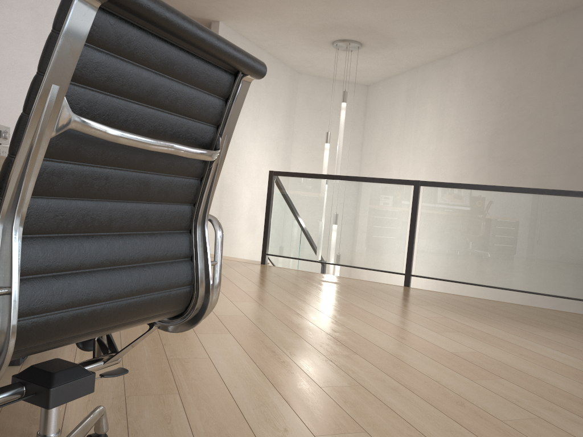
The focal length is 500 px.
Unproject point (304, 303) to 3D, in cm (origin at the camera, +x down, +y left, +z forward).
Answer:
(59, -9, 353)

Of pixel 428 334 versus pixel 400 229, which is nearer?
pixel 428 334

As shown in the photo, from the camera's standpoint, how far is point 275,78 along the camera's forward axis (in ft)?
23.7

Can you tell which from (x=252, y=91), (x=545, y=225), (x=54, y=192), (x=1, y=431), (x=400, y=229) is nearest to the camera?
(x=54, y=192)

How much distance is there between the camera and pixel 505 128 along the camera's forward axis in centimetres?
534

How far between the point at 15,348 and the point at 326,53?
650 cm

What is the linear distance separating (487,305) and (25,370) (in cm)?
382

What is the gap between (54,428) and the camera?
3.18ft

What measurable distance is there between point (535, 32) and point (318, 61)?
9.67 ft

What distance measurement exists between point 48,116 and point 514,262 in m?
4.35

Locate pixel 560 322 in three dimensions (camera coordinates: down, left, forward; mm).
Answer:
(761, -1970, 3697)

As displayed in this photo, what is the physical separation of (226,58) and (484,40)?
5.55 m

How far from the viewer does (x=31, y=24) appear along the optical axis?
258cm

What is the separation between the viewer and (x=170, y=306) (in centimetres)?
104

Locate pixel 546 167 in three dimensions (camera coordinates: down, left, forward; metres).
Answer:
(-0.48, -2.43, 4.80)

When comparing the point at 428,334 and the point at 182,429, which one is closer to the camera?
the point at 182,429

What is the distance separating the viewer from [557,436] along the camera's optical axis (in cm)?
170

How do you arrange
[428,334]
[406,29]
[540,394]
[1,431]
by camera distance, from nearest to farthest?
[1,431]
[540,394]
[428,334]
[406,29]

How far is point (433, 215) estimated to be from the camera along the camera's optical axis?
4.66 m

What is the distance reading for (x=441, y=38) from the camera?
5.75 meters

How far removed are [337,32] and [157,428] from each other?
527 cm

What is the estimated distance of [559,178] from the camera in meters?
4.65

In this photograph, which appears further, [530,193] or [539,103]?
[539,103]
